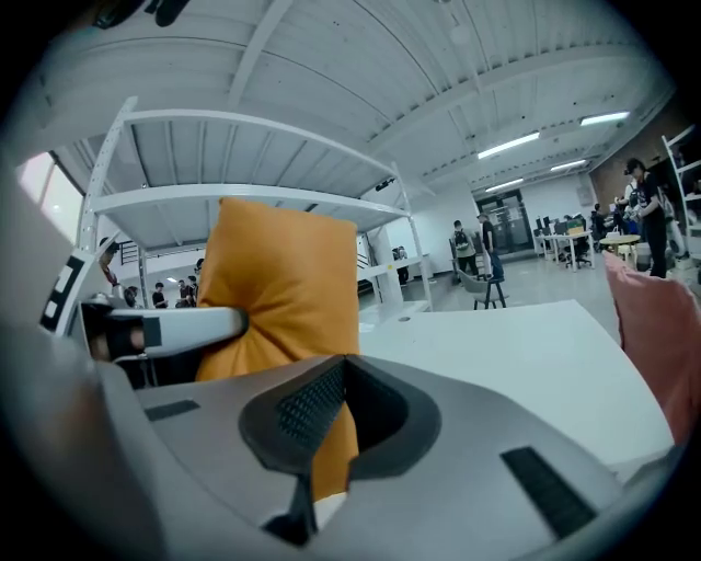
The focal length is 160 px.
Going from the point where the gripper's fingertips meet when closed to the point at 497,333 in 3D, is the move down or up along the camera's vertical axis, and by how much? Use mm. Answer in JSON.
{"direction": "down", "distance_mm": 114}

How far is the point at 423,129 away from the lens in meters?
1.867

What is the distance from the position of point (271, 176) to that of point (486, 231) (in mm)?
4192

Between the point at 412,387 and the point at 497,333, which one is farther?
the point at 497,333

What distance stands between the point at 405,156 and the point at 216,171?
2.982 meters

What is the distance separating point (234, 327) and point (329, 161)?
130.4 cm

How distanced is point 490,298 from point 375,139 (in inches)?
100.85

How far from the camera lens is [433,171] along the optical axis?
10.452 feet

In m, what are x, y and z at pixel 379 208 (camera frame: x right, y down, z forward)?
(0.200, -0.477, 1.097)

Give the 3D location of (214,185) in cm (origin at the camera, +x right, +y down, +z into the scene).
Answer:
(-48.3, -32.2, 44.0)

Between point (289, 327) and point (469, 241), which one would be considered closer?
point (289, 327)

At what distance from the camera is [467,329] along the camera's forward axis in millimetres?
472

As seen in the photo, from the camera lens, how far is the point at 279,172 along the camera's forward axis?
103.7cm

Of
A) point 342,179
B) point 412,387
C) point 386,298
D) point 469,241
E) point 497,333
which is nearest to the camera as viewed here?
point 412,387

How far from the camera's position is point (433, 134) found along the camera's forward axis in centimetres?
196.9

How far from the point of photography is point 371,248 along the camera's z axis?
6.011ft

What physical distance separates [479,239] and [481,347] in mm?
4245

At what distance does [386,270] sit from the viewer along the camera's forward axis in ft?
3.365

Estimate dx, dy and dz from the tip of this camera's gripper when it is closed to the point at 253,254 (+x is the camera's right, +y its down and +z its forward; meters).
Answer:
(-0.072, -0.071, 0.015)

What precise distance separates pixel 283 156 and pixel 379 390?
1.245m

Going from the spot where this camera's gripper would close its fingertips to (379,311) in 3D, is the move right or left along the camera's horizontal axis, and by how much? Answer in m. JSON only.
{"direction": "right", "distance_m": 0.276}

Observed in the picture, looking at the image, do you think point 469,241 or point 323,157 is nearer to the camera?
point 323,157

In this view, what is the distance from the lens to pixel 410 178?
3.079 m

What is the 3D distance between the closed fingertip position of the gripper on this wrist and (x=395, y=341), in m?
0.510

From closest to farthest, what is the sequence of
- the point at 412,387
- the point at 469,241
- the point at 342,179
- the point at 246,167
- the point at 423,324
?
the point at 412,387, the point at 423,324, the point at 246,167, the point at 342,179, the point at 469,241

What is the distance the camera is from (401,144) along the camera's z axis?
219.0cm

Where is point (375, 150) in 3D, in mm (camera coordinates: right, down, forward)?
(356, -1851, 2066)
